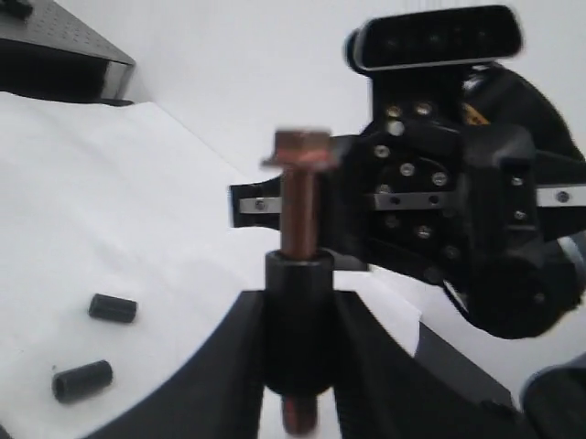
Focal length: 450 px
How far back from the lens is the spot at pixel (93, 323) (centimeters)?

35 centimeters

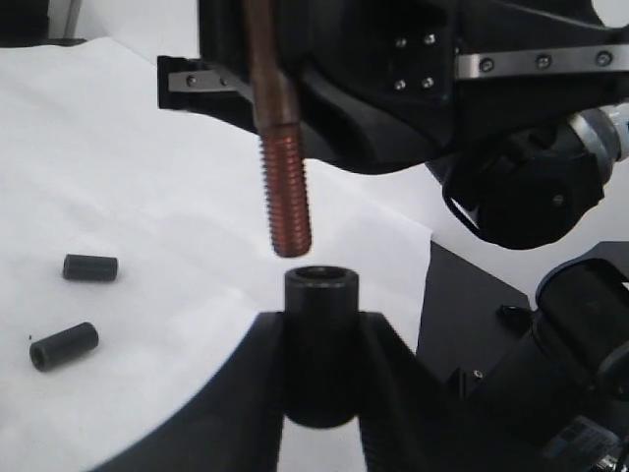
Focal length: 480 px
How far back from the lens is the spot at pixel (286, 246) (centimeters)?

11 centimeters

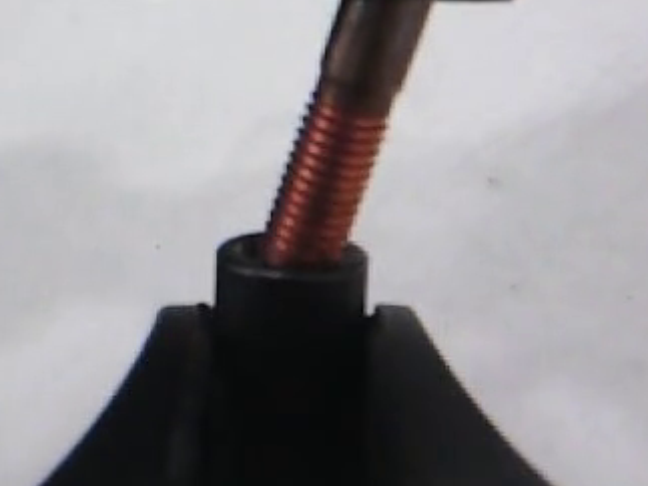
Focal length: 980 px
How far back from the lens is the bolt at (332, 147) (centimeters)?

10 centimeters

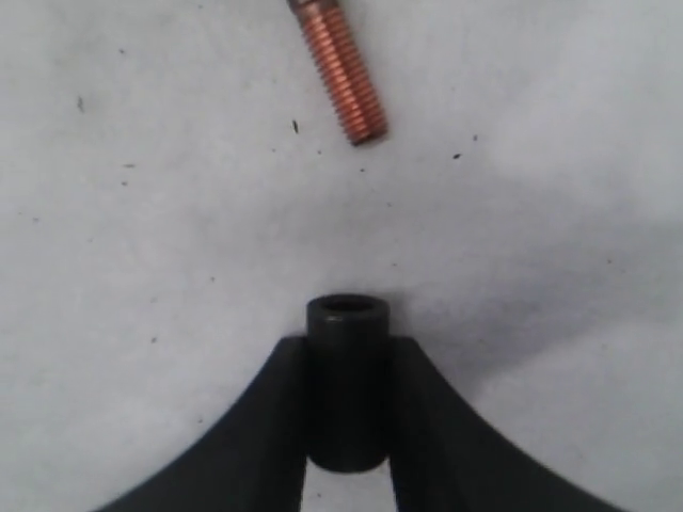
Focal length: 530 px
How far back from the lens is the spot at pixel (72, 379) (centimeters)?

12 centimeters

